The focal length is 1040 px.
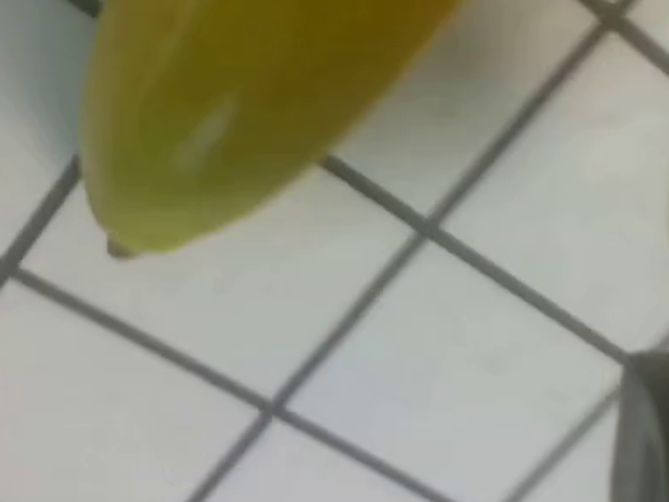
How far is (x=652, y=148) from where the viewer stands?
159 millimetres

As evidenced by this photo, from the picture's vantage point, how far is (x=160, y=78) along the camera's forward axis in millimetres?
112

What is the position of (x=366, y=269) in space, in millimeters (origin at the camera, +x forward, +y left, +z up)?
(162, -5, -3)

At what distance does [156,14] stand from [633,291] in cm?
9.7

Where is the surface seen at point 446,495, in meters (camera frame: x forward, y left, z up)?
(0.184, -0.020, -0.043)

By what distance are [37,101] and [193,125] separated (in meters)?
0.036

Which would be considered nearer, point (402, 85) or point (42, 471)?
point (402, 85)

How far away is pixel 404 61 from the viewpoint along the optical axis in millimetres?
115

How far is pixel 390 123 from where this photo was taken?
0.151 metres

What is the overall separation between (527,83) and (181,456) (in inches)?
3.21

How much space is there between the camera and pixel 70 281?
6.10 inches

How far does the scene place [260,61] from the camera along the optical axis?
0.361 ft

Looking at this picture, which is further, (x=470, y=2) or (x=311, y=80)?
(x=470, y=2)

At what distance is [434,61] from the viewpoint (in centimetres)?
14.8

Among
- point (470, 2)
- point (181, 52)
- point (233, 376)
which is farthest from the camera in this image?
point (233, 376)

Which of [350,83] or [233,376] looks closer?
[350,83]

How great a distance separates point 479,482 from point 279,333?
0.156 ft

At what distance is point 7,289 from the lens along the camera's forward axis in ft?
0.507

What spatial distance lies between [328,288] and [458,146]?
3.0 centimetres

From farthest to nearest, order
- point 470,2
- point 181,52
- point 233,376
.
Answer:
point 233,376
point 470,2
point 181,52

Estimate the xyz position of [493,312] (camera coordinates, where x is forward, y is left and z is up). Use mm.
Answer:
(168, -26, -10)

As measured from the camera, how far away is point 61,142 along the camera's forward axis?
0.476 ft
